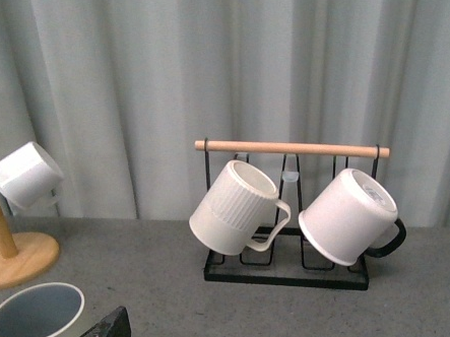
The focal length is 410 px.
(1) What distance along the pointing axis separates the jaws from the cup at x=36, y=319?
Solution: About 227mm along the axis.
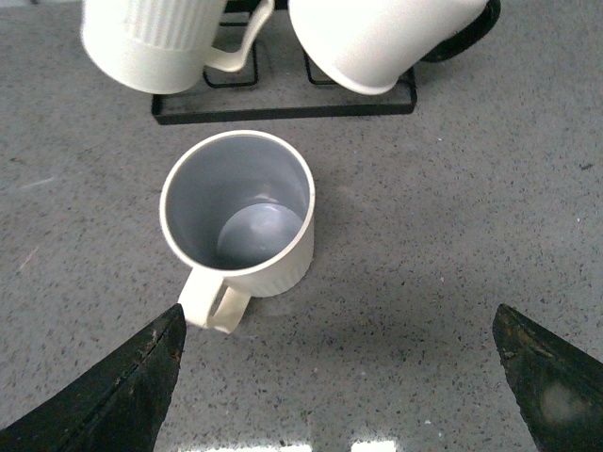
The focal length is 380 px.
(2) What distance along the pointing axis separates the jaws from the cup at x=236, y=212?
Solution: About 188mm along the axis.
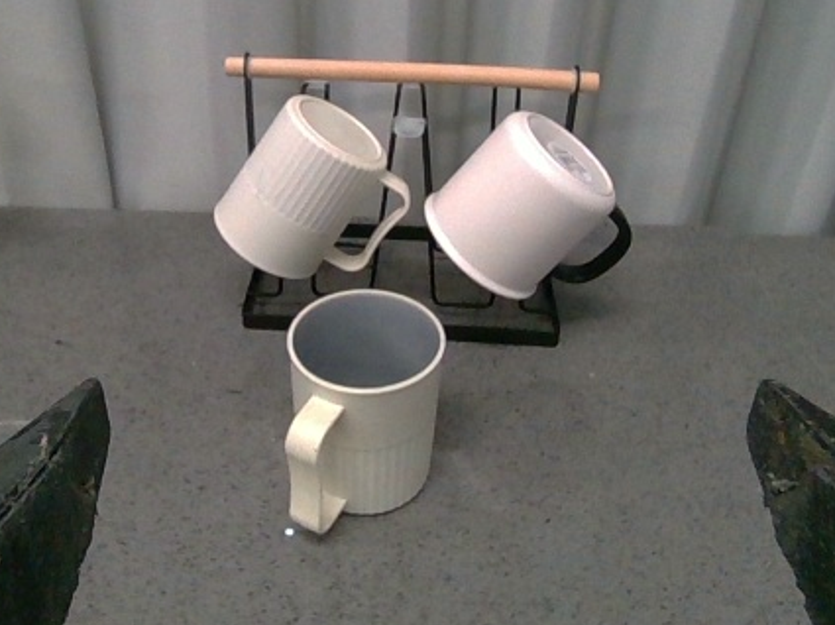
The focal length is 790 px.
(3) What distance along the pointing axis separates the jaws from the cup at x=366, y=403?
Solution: About 208mm along the axis.
